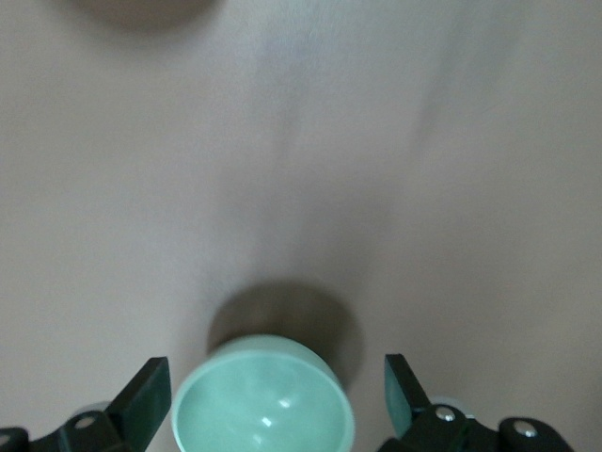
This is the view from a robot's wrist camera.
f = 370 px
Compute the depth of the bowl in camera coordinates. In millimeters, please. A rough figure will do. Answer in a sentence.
The z-distance from the camera to the bowl is 300 mm.
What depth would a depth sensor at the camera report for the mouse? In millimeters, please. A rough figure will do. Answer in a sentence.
I don't see any mouse in this image.
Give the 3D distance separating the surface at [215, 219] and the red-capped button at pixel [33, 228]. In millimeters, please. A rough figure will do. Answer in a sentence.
No red-capped button in view, so I can't say.
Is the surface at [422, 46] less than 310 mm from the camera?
Yes.
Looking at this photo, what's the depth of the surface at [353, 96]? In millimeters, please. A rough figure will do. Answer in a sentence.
By my estimate, the surface at [353, 96] is 252 mm from the camera.
